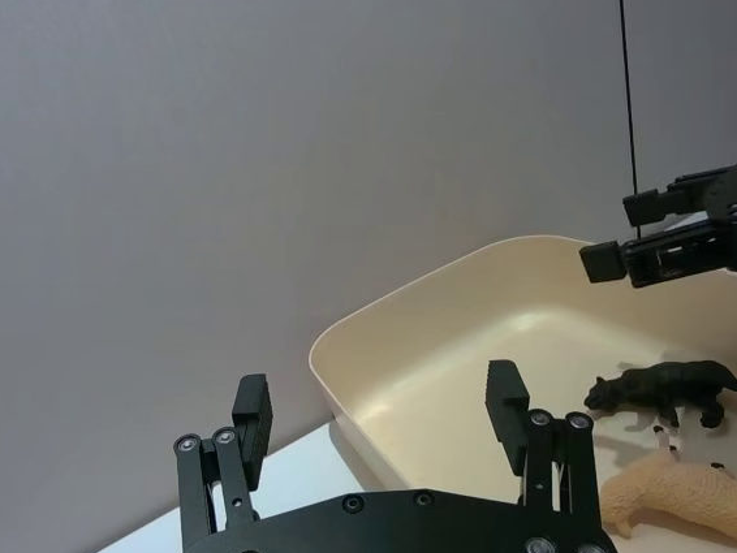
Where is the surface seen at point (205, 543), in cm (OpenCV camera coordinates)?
(-3.7, 6.1, 11.5)

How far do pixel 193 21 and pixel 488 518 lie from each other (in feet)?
1.03

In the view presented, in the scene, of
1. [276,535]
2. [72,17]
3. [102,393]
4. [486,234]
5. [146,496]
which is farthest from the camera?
[486,234]

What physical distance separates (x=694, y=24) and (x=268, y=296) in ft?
1.78

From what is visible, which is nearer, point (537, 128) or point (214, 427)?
point (214, 427)

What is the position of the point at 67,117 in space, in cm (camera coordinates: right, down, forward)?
(-17.3, -9.1, 28.8)

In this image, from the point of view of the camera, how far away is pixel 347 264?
0.41m

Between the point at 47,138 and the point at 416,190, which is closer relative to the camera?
the point at 47,138

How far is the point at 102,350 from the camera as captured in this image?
12.93 inches

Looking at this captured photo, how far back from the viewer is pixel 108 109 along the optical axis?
298 millimetres

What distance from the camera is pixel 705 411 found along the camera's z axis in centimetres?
33.0

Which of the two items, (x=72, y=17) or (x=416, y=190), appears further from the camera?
(x=416, y=190)

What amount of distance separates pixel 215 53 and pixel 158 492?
311 millimetres

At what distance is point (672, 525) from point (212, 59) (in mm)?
378

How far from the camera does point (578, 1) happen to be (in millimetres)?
463

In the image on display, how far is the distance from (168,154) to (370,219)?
0.520ft

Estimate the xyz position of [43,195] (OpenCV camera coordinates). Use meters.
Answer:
(-0.189, -0.047, 0.291)

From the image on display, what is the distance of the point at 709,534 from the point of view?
0.880 feet

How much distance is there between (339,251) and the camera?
1.317 feet

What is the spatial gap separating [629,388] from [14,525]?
16.41 inches

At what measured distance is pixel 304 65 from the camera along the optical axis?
0.35 meters

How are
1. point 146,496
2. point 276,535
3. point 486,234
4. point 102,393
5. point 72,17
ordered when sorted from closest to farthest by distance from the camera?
1. point 276,535
2. point 72,17
3. point 102,393
4. point 146,496
5. point 486,234

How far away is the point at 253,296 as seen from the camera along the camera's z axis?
37.4 cm
